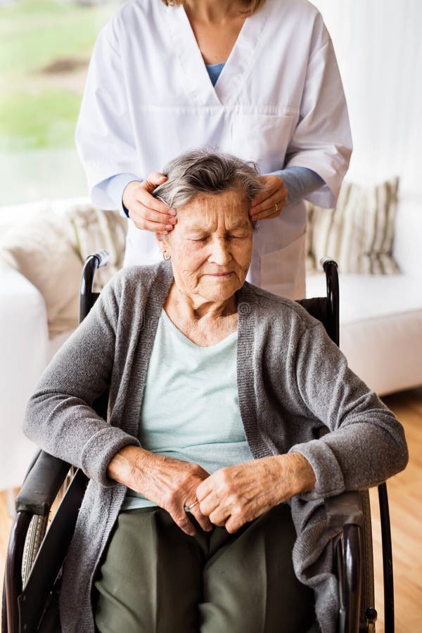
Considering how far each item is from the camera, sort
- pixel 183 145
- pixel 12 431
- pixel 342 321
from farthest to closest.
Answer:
pixel 342 321, pixel 12 431, pixel 183 145

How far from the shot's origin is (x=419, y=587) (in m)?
2.23

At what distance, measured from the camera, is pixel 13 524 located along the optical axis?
131cm

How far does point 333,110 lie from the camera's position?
1.88m

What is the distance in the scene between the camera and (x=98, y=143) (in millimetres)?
1883

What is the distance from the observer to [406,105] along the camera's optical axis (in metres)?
3.65

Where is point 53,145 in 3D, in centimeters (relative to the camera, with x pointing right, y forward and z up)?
(-74, 352, 80)

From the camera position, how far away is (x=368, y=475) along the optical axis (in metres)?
1.39

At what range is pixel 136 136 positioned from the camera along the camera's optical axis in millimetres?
1846

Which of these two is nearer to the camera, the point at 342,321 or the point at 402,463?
the point at 402,463

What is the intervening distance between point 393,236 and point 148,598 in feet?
8.39

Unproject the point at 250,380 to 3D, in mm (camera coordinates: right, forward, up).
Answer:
(84, 1582, -134)

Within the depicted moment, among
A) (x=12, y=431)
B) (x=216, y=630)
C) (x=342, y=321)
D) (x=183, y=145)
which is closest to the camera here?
(x=216, y=630)

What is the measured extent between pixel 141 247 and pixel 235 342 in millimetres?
452

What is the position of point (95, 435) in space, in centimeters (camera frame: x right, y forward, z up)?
(-22, 145, -23)

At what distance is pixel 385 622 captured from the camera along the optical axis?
5.99 feet

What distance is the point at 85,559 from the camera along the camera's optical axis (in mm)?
1446

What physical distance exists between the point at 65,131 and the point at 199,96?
188 centimetres

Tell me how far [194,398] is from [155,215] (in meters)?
0.40

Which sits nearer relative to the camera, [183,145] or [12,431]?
[183,145]

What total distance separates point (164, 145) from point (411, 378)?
1.83 metres

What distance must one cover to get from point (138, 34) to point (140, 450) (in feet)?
3.30

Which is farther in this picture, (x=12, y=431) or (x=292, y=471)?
(x=12, y=431)
